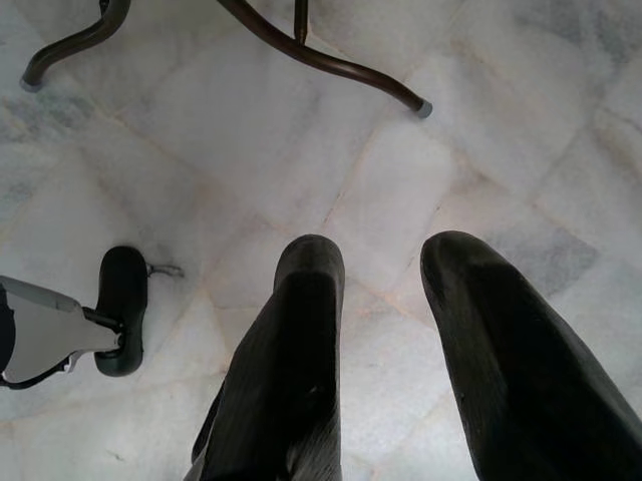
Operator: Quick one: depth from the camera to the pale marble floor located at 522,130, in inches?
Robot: approximately 26.2 in
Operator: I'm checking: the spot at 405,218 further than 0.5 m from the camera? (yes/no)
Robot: yes
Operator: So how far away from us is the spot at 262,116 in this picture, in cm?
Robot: approximately 64.4 cm
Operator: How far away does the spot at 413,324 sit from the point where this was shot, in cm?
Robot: approximately 65.6 cm
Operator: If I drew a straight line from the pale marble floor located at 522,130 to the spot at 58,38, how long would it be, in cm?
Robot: approximately 75.1 cm
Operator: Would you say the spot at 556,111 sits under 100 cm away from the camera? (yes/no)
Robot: yes
